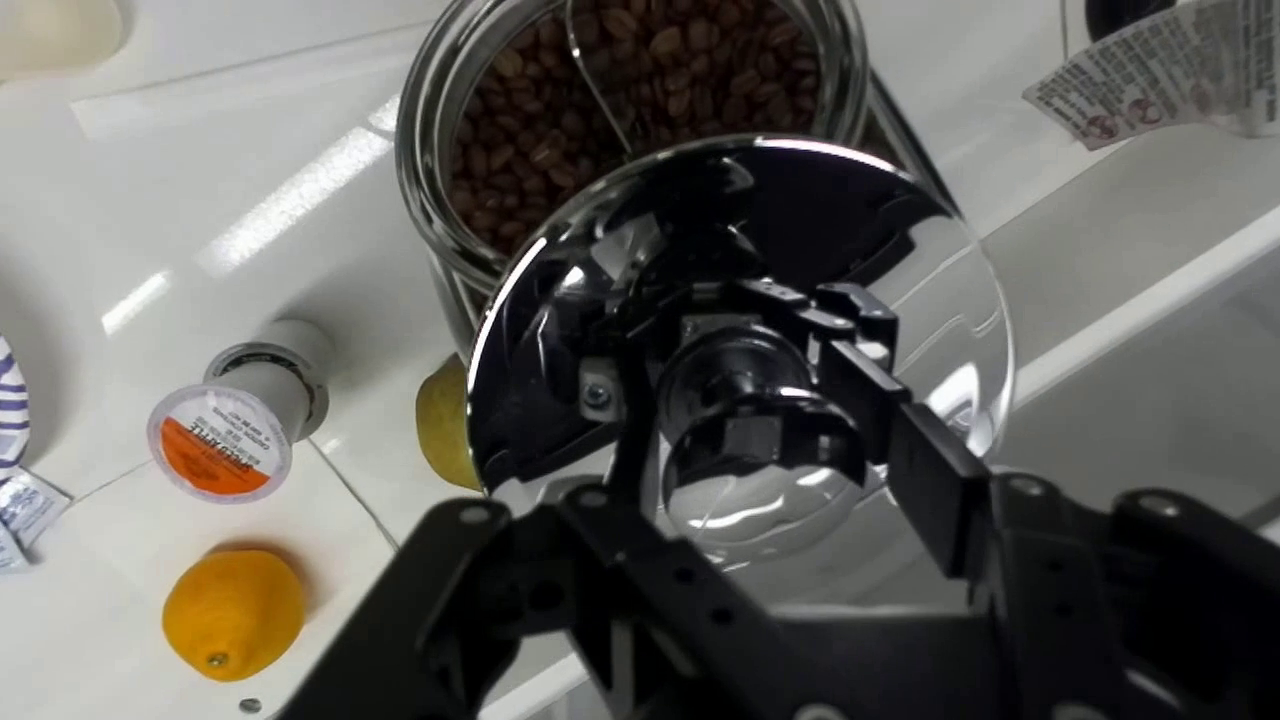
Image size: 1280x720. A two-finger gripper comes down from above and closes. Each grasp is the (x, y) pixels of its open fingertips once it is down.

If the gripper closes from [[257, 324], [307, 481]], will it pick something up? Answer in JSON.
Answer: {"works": true}

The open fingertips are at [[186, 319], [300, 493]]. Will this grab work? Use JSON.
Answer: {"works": true}

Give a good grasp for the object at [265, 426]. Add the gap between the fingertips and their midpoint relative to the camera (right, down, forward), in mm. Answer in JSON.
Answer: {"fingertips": [[158, 361], [328, 457]], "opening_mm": 73, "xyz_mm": [-163, 19, 300]}

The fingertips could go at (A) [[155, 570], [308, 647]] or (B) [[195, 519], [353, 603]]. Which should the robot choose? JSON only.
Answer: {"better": "A", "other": "misses"}

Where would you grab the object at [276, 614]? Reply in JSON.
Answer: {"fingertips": [[158, 564], [317, 642]]}

